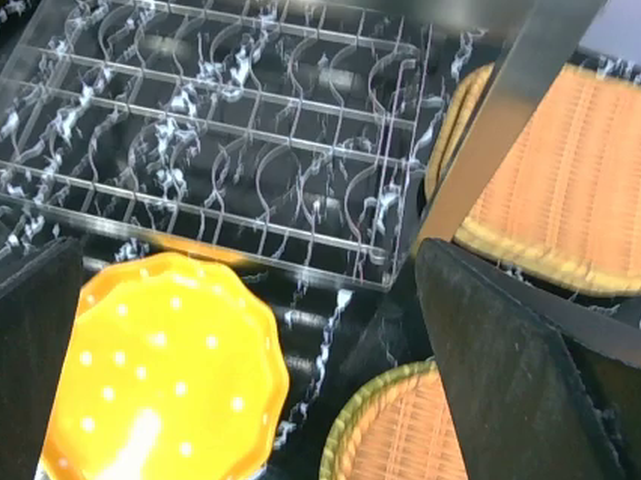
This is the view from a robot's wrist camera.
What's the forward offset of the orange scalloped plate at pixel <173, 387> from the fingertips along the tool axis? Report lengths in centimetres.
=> about 8.2 cm
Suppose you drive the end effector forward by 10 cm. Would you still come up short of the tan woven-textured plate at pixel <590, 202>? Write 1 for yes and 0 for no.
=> 1
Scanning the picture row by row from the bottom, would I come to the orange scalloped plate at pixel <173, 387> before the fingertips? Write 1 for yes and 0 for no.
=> 1
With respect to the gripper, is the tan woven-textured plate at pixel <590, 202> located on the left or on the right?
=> right
